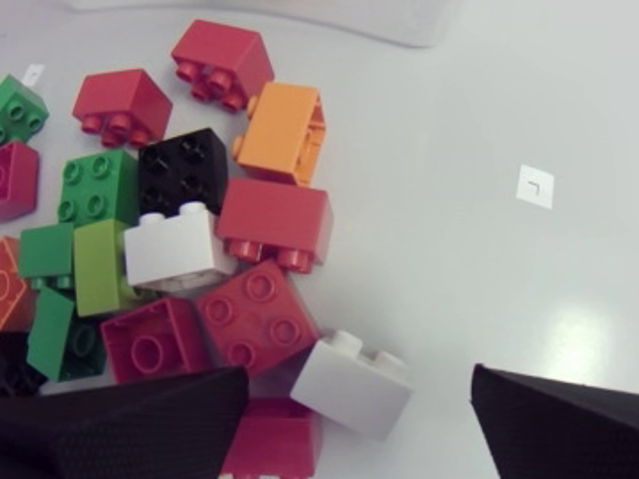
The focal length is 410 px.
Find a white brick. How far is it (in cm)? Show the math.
Position in the image: (351, 385)
Opposite edges: (306, 360), (403, 408)
Span in pixels = √((403 − 306)² + (408 − 360)²) = 108 px
Physical span ≈ 3.2 cm
Distance = focal length × physical span / span in pixels = 410 × 3.2 / 108 = 12.1 cm
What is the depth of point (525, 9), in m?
0.16
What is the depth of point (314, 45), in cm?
15.9
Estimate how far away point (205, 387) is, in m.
0.08
